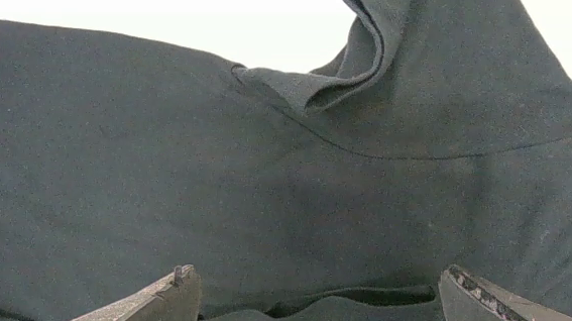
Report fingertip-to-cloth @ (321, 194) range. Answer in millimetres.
105 mm
